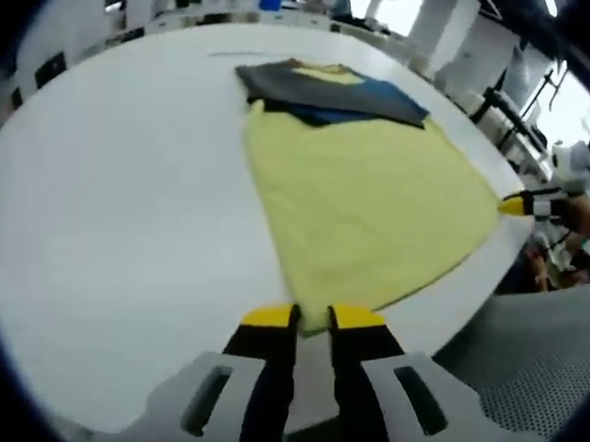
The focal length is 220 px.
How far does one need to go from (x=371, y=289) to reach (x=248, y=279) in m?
0.082

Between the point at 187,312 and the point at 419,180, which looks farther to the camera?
the point at 419,180

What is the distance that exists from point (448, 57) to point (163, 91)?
4538 millimetres

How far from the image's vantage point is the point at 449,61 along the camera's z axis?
7.749 feet

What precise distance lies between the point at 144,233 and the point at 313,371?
0.473 ft

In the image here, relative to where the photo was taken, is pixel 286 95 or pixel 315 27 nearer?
pixel 286 95

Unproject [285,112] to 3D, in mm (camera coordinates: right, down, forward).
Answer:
(-13, -127, 231)

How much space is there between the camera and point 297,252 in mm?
144

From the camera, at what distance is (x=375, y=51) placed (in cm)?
68.6

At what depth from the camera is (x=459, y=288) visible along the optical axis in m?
0.148

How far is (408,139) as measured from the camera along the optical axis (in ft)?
0.853

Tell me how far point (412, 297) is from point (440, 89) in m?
3.595

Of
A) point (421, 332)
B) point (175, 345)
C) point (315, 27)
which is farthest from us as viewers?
point (315, 27)

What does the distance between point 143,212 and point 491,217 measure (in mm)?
403

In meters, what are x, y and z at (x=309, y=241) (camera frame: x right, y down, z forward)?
(0.010, 0.014, 0.150)

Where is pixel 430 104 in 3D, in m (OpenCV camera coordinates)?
(0.337, -0.294, 0.406)

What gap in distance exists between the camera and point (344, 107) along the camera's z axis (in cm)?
25.8

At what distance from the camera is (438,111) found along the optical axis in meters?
0.393

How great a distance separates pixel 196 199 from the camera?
0.498ft

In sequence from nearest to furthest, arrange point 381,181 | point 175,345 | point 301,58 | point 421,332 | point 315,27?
point 175,345 → point 421,332 → point 381,181 → point 301,58 → point 315,27

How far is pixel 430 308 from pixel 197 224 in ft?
0.609

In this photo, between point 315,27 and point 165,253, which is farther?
point 315,27

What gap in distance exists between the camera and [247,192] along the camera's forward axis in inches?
6.43
